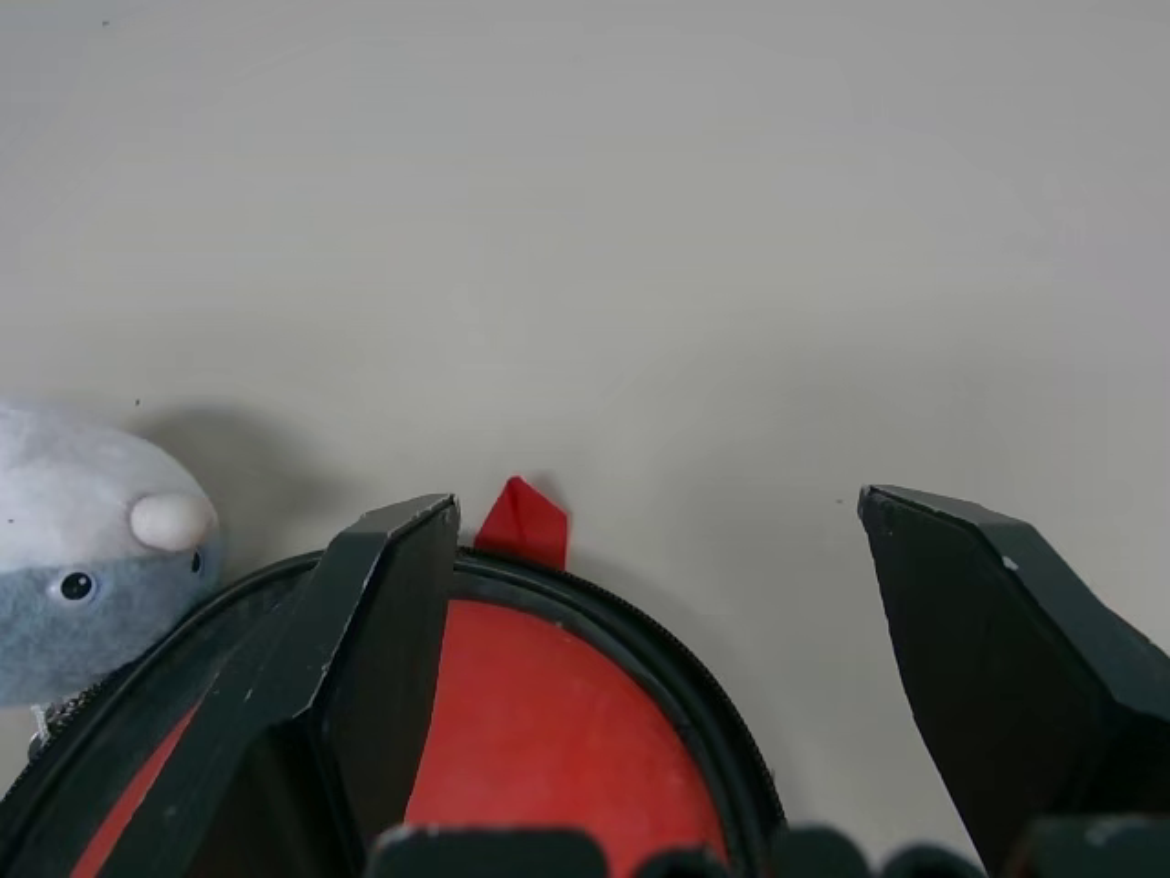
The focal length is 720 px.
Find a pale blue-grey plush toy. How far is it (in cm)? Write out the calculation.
Pixel: (112, 547)
Edges: (111, 428), (111, 670)
Size in pixels = 670 - 428 = 242 px
Real size ≈ 6.1 cm
Depth = focal length * real size / size in pixels = 720 * 6.1 / 242 = 18.1 cm
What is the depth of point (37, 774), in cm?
17.3
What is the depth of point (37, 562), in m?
0.163
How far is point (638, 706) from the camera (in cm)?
17.0
